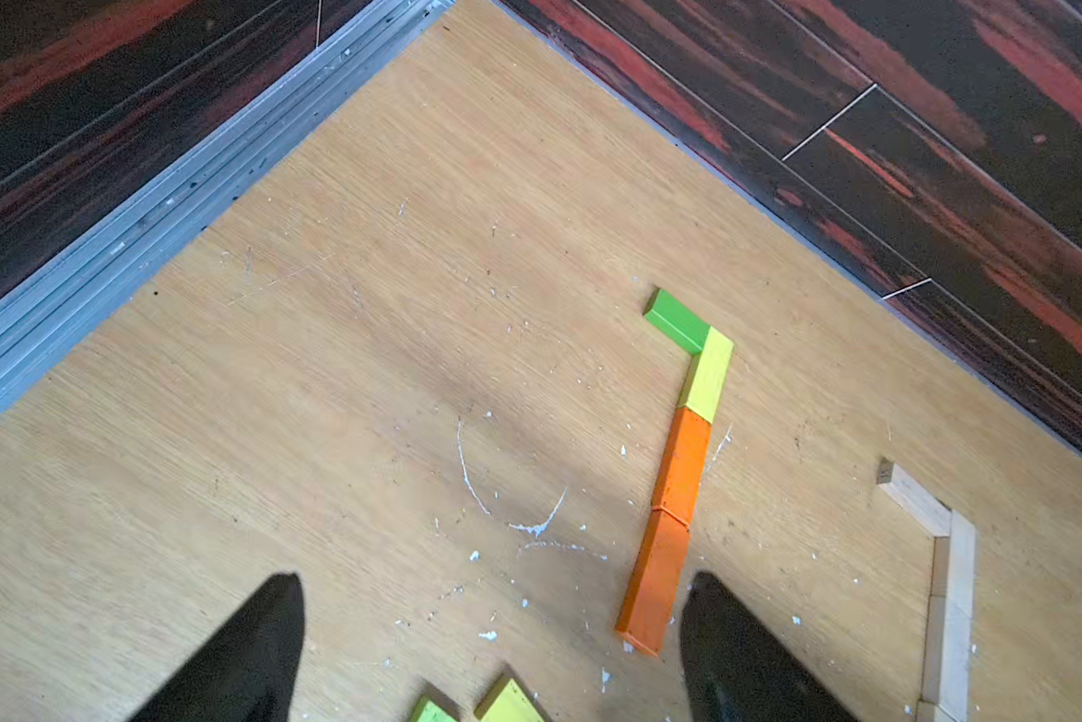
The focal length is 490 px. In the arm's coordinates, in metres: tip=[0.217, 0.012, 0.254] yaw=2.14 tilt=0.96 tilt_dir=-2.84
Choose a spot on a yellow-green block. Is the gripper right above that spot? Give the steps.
Yellow-green block: at (505, 712)
Spot straight below the gripper: (340, 576)
Gap right in the image ≈ 0.109 m
Gap up in the image ≈ -0.072 m
Image right, in the arm's axes = (cos(yaw), sin(yaw)) = (cos(2.14), sin(2.14)) = (-0.539, 0.842)
Image up, in the arm's axes = (-sin(yaw), cos(yaw)) = (-0.842, -0.539)
Move = gap right · image right + gap up · image up = 0.109 · (-0.539, 0.842) + (-0.072) · (-0.842, -0.539) = (0.002, 0.131) m
Target = tip + move = (0.217, 0.012) + (0.002, 0.131) = (0.219, 0.143) m
Distance to move = √(0.002² + 0.131²) = 0.131 m
Lined up (within 0.02 m)? 0.131 ≥ 0.02, so no
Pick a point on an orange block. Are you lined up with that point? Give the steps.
Orange block: at (647, 605)
Spot straight below the gripper: (340, 576)
Gap right in the image ≈ 0.215 m
Gap up in the image ≈ -0.018 m
Image right, in the arm's axes = (cos(yaw), sin(yaw)) = (cos(2.14), sin(2.14)) = (-0.539, 0.842)
Image up, in the arm's axes = (-sin(yaw), cos(yaw)) = (-0.842, -0.539)
Move = gap right · image right + gap up · image up = 0.215 · (-0.539, 0.842) + (-0.018) · (-0.842, -0.539) = (-0.101, 0.191) m
Target = tip + move = (0.217, 0.012) + (-0.101, 0.191) = (0.116, 0.203) m
Distance to move = √((-0.101)² + 0.191²) = 0.216 m
Lined up (within 0.02 m)? 0.216 ≥ 0.02, so no
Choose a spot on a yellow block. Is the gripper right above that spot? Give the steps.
Yellow block: at (701, 392)
Spot straight below the gripper: (340, 576)
Gap right in the image ≈ 0.296 m
Gap up in the image ≈ 0.138 m
Image right, in the arm's axes = (cos(yaw), sin(yaw)) = (cos(2.14), sin(2.14)) = (-0.539, 0.842)
Image up, in the arm's axes = (-sin(yaw), cos(yaw)) = (-0.842, -0.539)
Move = gap right · image right + gap up · image up = 0.296 · (-0.539, 0.842) + 0.138 · (-0.842, -0.539) = (-0.276, 0.175) m
Target = tip + move = (0.217, 0.012) + (-0.276, 0.175) = (-0.059, 0.187) m
Distance to move = √((-0.276)² + 0.175²) = 0.327 m
Lined up (within 0.02 m)? 0.327 ≥ 0.02, so no
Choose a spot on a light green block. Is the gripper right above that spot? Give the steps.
Light green block: at (677, 321)
Spot straight below the gripper: (340, 576)
Gap right in the image ≈ 0.281 m
Gap up in the image ≈ 0.200 m
Image right, in the arm's axes = (cos(yaw), sin(yaw)) = (cos(2.14), sin(2.14)) = (-0.539, 0.842)
Image up, in the arm's axes = (-sin(yaw), cos(yaw)) = (-0.842, -0.539)
Move = gap right · image right + gap up · image up = 0.281 · (-0.539, 0.842) + 0.200 · (-0.842, -0.539) = (-0.320, 0.129) m
Target = tip + move = (0.217, 0.012) + (-0.320, 0.129) = (-0.103, 0.141) m
Distance to move = √((-0.320)² + 0.129²) = 0.345 m
Lined up (within 0.02 m)? 0.345 ≥ 0.02, so no
